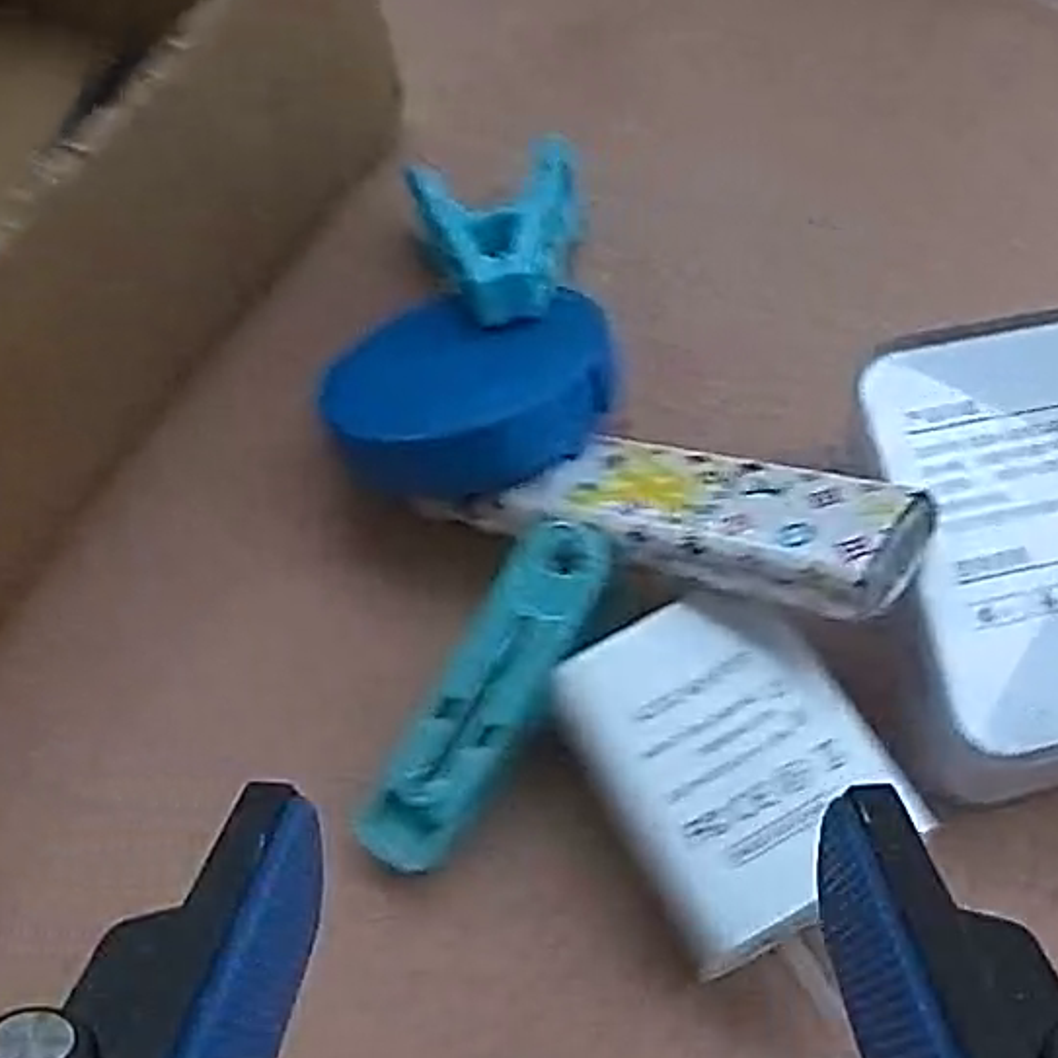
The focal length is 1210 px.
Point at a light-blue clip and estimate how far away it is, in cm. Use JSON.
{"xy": [488, 700], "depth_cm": 16.8}
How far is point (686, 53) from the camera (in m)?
0.249
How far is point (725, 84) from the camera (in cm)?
24.3
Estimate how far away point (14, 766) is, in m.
0.192
